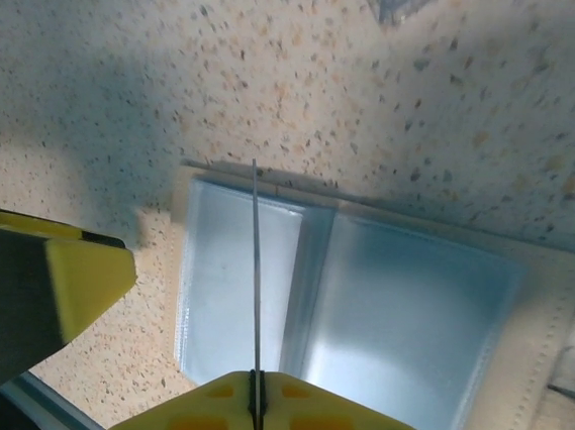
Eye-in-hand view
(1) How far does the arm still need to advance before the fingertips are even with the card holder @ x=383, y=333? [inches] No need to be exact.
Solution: 2 inches
